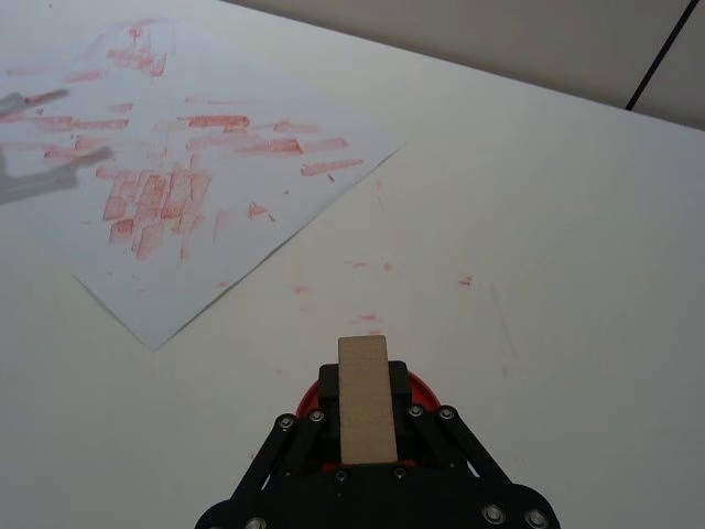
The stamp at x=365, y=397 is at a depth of 15.1 centimetres.
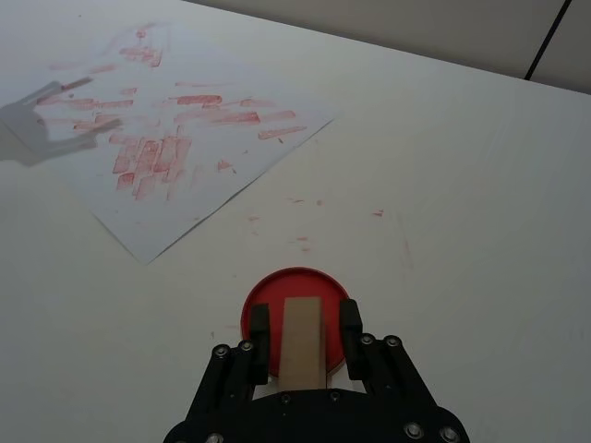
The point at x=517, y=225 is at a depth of 25.5 centimetres.
